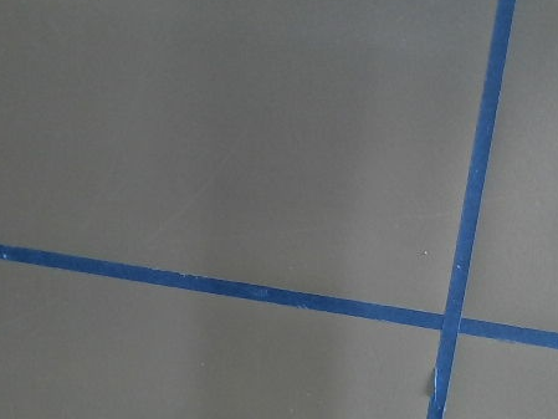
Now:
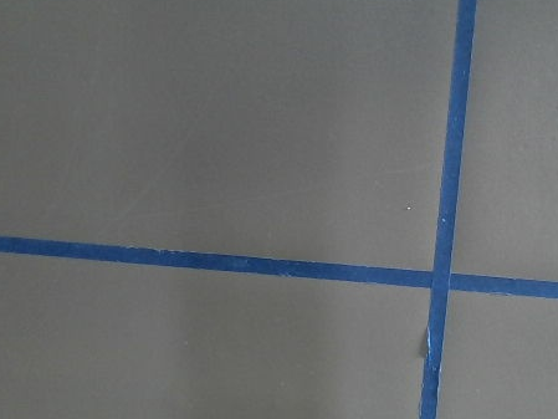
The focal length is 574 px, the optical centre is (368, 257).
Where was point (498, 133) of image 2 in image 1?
[517, 188]
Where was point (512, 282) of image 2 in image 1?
[520, 331]
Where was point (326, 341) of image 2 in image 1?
[336, 373]
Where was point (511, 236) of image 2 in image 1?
[522, 287]
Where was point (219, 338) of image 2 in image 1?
[234, 362]
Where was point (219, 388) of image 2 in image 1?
[231, 410]
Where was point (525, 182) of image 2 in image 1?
[539, 236]
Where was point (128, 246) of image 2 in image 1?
[155, 268]
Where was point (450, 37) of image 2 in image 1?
[477, 93]
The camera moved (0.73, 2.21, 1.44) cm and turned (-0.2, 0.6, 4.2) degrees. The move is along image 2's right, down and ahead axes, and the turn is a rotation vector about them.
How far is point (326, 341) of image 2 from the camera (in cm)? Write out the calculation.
In image 1: (336, 373)
Lens distortion: small
With the camera's turn undone = (336, 373) rotated by (0.2, -0.6, -4.2) degrees = (339, 373)
Shift in y = 373 - 341 = 32 px
Pixels from centre = 373 - 257 = 116 px
Depth = (focal length * move down - pixels from centre * move ahead) / shift = (574 * 2.21 - 116 * 1.44) / 32 = (1268.54 - 167.04) / 32 = 1101.5 / 32 = 34.4 cm
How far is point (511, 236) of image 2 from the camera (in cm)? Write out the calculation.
In image 1: (522, 287)
Lens distortion: small
With the camera's turn undone = (522, 287) rotated by (0.2, -0.6, -4.2) degrees = (517, 274)
Shift in y = 274 - 236 = 38 px
Pixels from centre = 274 - 257 = 17 px
Depth = (focal length * move down - pixels from centre * move ahead) / shift = (574 * 2.21 - 17 * 1.44) / 38 = (1268.54 - 24.48) / 38 = 1244.06 / 38 = 32.7 cm
